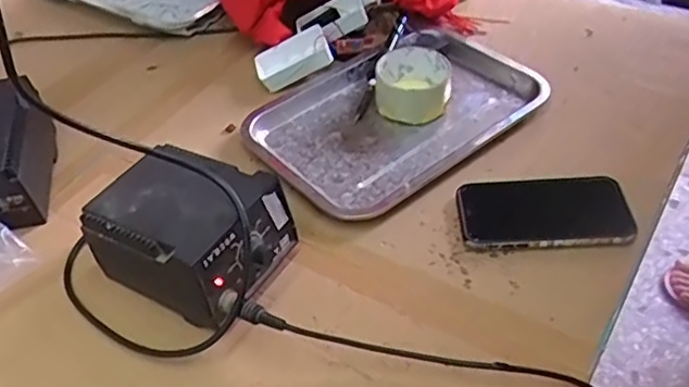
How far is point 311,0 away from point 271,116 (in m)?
0.204

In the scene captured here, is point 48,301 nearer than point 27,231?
Yes

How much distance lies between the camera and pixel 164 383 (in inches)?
20.65

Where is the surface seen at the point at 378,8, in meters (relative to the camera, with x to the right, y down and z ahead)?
(0.043, -0.235, 0.843)

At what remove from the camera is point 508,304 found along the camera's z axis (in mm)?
548

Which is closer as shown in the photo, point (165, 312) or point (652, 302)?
point (165, 312)

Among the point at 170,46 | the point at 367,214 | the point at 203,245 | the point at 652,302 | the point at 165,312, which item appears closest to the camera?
the point at 203,245

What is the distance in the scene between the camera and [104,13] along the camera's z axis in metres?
0.920

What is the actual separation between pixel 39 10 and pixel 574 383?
86.5 centimetres

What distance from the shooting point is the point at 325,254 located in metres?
0.610

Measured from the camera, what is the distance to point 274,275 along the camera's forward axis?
0.593m

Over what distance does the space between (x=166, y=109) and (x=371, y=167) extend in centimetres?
27.8

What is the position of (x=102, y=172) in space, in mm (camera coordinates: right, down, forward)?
(-259, -23, 713)

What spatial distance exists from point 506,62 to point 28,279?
1.823 feet

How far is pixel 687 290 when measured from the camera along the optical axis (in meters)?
1.415

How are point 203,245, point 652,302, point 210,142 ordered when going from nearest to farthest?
1. point 203,245
2. point 210,142
3. point 652,302

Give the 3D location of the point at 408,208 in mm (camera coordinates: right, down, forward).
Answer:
(62, 14, 644)

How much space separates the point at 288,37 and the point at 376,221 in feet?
0.978

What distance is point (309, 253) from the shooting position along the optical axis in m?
0.615

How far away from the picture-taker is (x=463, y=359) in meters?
0.522

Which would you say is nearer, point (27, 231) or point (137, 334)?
point (137, 334)

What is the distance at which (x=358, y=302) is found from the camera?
1.837 ft

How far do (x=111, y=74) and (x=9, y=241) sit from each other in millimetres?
343
